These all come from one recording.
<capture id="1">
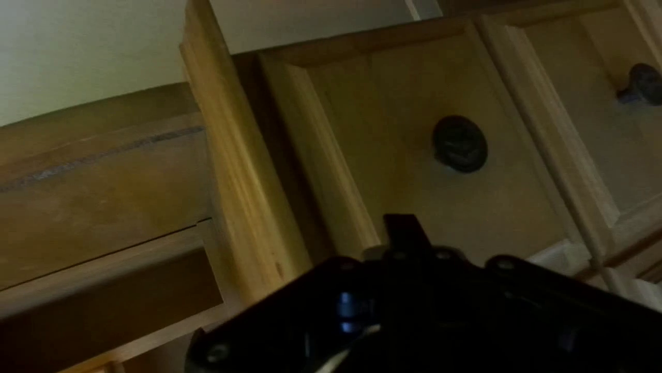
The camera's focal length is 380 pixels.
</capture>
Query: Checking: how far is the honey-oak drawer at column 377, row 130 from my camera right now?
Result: Along the camera's viewing axis, the honey-oak drawer at column 377, row 130 is 20.2 cm out.
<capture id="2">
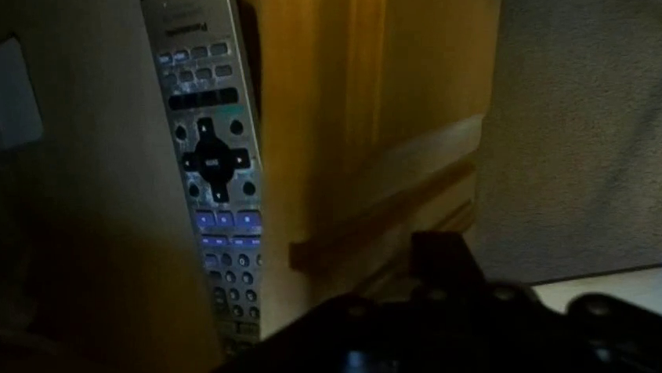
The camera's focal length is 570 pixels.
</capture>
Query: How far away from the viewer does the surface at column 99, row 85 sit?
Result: From where the picture was taken, the surface at column 99, row 85 is about 32.9 cm away.
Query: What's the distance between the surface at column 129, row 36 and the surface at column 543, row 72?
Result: The distance of the surface at column 129, row 36 from the surface at column 543, row 72 is about 57.4 cm.
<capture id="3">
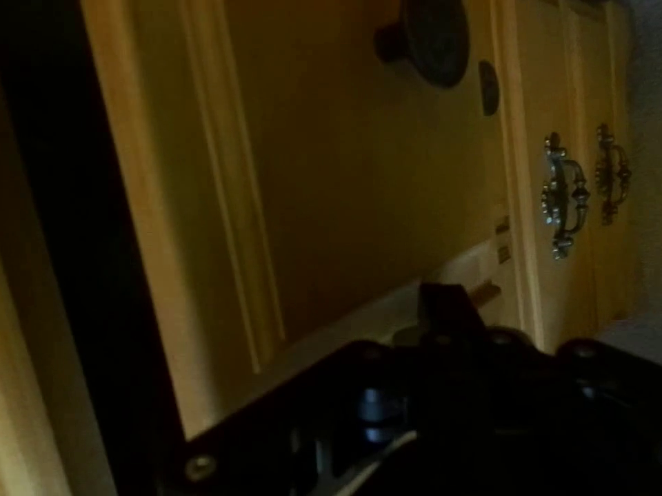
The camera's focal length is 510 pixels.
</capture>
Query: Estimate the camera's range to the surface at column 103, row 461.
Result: The surface at column 103, row 461 appears at a camera distance of 16.1 cm.
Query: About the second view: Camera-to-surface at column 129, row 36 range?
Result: Measured from the camera, the surface at column 129, row 36 is 30.9 cm away.
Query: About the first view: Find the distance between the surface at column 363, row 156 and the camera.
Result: Judging by eye, the surface at column 363, row 156 is 19.5 cm from the camera.
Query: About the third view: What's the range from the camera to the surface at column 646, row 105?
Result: The camera sees the surface at column 646, row 105 at a depth of 60.1 cm.
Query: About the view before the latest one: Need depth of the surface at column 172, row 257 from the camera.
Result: The depth of the surface at column 172, row 257 is 33.5 cm.
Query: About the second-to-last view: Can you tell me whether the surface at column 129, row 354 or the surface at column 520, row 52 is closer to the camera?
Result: Of the surface at column 129, row 354 and the surface at column 520, row 52, the shallower in depth is the surface at column 129, row 354.
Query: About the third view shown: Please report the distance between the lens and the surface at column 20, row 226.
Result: Judging by eye, the surface at column 20, row 226 is 14.0 cm from the camera.
